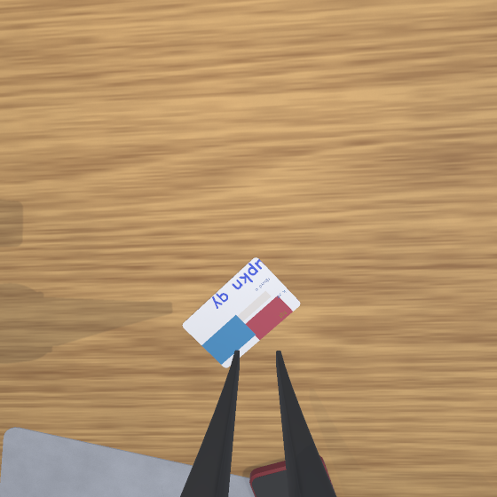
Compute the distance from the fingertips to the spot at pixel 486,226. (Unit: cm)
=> Around 20.1 cm.
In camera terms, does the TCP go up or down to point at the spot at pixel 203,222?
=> Up.
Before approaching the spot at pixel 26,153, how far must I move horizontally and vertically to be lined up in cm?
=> Left by 17.9 cm, up by 11.3 cm.
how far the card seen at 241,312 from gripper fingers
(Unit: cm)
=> Around 8.6 cm.
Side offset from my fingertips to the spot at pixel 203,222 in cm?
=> Left by 4.3 cm.
